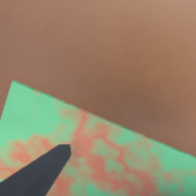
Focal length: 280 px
Question: Which of these is closer to the viewer: point [91, 101] or point [160, 7]?
Answer: point [160, 7]

Question: For this image, determine the depth of point [52, 69]. [cm]
Answer: 13.9

Question: What's the 3D distance point [112, 174] to point [91, 101] in cm?
Answer: 4.1

Question: Is point [178, 45] nearer the camera than point [112, 174] is?
Answer: Yes

